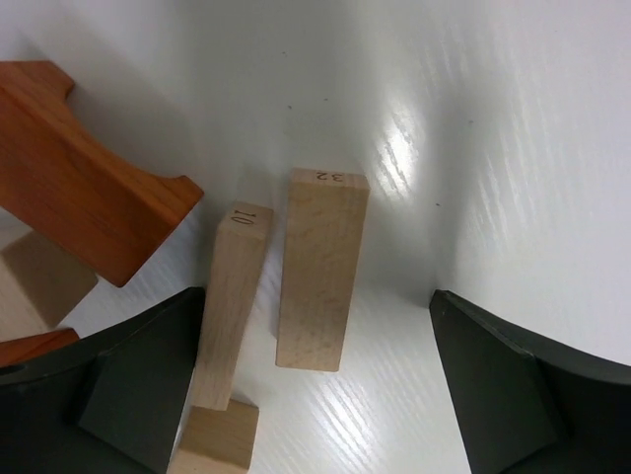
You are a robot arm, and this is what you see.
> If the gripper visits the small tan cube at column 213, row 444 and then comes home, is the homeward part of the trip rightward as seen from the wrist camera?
Yes
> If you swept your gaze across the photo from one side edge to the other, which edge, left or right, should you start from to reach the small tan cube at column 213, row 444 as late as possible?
Right
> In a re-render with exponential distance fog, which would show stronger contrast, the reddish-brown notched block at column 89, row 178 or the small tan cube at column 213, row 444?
The reddish-brown notched block
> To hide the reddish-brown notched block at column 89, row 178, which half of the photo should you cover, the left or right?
Left
